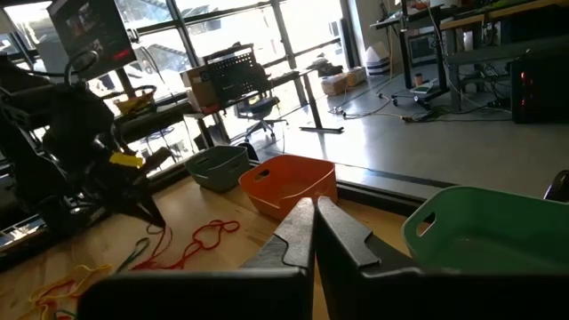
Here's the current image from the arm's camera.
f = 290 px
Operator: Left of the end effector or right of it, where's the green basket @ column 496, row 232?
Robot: I'm going with right.
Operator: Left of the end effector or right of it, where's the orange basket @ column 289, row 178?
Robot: I'm going with left.
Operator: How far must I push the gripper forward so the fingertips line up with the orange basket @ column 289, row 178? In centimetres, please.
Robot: 37.6 cm.
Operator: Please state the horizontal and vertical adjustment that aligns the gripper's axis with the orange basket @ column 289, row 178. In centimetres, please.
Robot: It's 1.3 cm left and 15.5 cm down.
